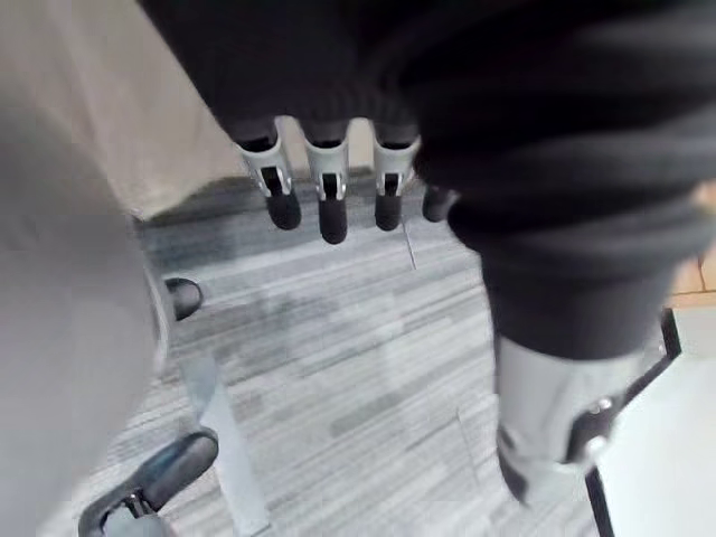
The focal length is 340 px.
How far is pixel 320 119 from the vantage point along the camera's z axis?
8.4cm

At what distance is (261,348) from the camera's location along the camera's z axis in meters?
0.57

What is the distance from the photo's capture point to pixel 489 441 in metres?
0.77

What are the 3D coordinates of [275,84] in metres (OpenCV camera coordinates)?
(-0.019, -0.040, 0.070)

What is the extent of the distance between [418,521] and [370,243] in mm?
558

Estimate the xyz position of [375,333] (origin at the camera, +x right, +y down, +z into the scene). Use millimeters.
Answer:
(13, 113, 675)

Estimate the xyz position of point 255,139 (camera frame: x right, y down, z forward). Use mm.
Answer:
(-36, -44, 107)

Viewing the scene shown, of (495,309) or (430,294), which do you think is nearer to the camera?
(495,309)

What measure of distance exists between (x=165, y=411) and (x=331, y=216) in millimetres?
489

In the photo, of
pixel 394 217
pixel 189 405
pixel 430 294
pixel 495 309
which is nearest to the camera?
pixel 495 309

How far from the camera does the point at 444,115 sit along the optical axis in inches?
2.23

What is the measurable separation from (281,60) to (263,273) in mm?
552

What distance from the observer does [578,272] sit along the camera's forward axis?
2.15 inches

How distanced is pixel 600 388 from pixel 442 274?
72.2 centimetres

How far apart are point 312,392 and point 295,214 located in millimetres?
507

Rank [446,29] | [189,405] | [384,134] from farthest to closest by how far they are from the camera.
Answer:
[189,405]
[384,134]
[446,29]

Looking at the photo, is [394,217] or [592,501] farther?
[592,501]

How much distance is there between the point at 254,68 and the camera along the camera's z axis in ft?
0.21

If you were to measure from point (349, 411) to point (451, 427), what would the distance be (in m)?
0.25

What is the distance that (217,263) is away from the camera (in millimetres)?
555

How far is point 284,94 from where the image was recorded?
7.2 centimetres

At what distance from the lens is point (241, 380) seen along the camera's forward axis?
1.803 ft

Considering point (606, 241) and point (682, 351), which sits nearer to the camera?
point (606, 241)
